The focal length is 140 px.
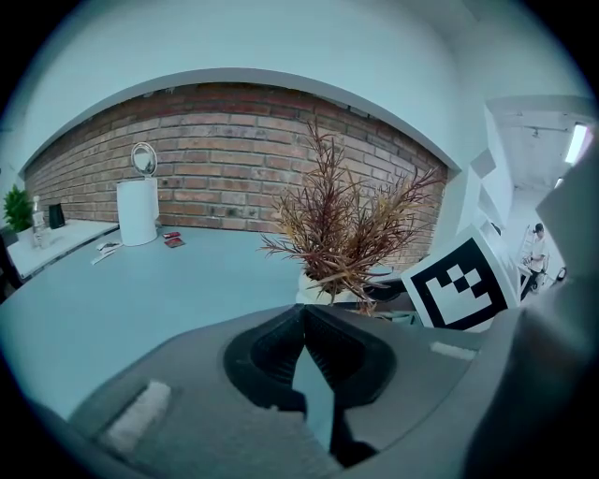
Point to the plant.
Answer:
[348,222]

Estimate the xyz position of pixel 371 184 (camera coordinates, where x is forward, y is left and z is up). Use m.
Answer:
(0.675, -0.373, 0.279)

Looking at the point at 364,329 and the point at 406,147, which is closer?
the point at 364,329

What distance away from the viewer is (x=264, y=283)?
305mm

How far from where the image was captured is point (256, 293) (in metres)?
0.273

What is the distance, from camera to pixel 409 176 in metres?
0.702

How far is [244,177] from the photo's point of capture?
54.8 cm

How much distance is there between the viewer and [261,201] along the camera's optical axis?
59.5 centimetres

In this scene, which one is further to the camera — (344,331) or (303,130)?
(303,130)

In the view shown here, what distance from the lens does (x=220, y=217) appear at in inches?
22.70

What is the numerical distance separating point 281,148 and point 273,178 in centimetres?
13.4

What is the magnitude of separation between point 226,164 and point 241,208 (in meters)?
0.198

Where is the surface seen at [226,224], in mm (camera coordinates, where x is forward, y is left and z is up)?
(591, 333, 61)

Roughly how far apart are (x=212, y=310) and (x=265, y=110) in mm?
715

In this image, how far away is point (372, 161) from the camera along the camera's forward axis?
633 mm

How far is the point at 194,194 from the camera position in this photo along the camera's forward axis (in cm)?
52.0

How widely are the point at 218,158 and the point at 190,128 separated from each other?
0.205 metres

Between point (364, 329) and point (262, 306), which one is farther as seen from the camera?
point (262, 306)
